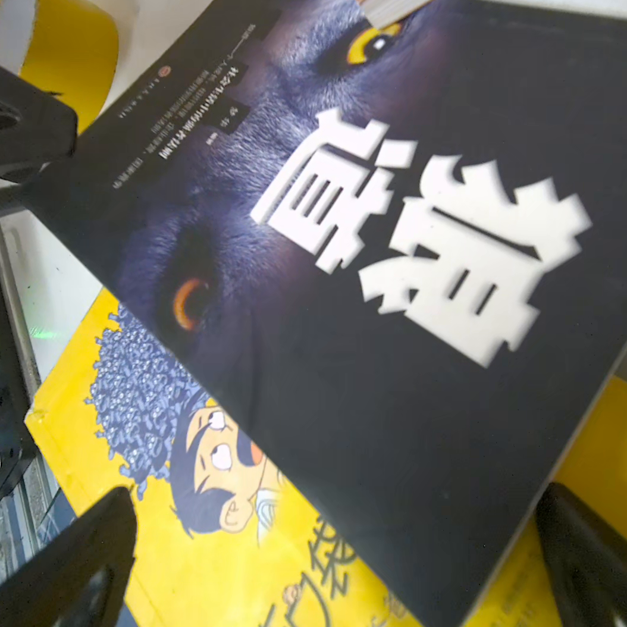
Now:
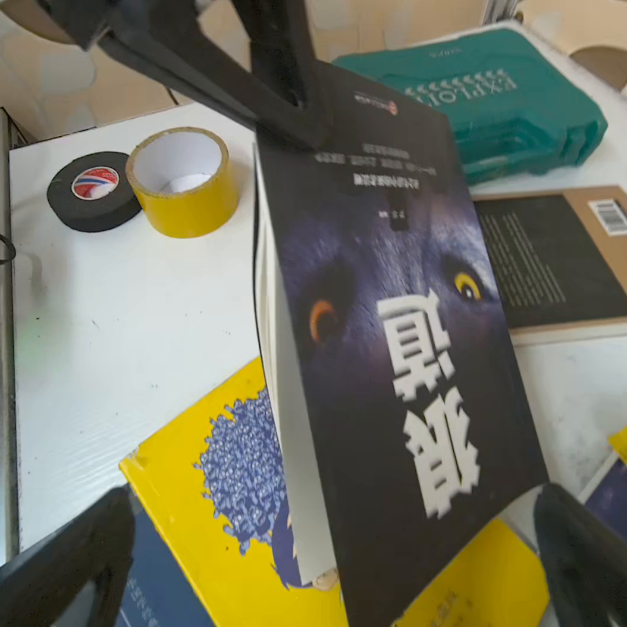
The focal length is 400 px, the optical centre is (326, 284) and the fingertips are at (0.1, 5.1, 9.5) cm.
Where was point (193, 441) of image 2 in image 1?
[82, 371]
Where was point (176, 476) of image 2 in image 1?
[70, 422]
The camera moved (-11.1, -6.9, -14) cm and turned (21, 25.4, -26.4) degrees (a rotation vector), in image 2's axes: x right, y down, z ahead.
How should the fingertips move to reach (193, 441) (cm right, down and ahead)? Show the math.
In image 1: (82, 371)
Lens distortion: small
Without the rotation = (82, 371) rotated by (-21, -25.4, 26.4) degrees = (-437, 367)
Shift in x = -437 − 193 = -630 px
Pixels from centre = -437 − 326 = -763 px
Depth = (focal length × move right − pixels from centre × move ahead) ÷ shift = (400 × (-11.1) − (-763) × (-14)) ÷ (-630) = (-4440 − 10682) ÷ (-630) = -15122 ÷ (-630) = 24.0 cm
Right of the camera ≈ -8.0 cm
Down from the camera ≈ 8.8 cm
From the fingertips = (right, down, depth) − fingertips = (-8.0, 8.8, 24.0) − (0.1, 5.1, 9.5) = (-8.1, 3.7, 14.5) cm
Is that point where the fingertips would close? no
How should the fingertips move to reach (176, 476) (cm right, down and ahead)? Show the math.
In image 1: (70, 422)
Lens distortion: small
Without the rotation = (70, 422) rotated by (-21, -25.4, 26.4) degrees = (-595, 454)
Shift in x = -595 − 176 = -771 px
Pixels from centre = -595 − 326 = -921 px
Depth = (focal length × move right − pixels from centre × move ahead) ÷ shift = (400 × (-11.1) − (-921) × (-14)) ÷ (-771) = (-4440 − 12894) ÷ (-771) = -17334 ÷ (-771) = 22.5 cm
Right of the camera ≈ -8.5 cm
Down from the camera ≈ 10.1 cm
From the fingertips = (right, down, depth) − fingertips = (-8.5, 10.1, 22.5) − (0.1, 5.1, 9.5) = (-8.6, 5.0, 13.0) cm
Is that point where the fingertips would close? no
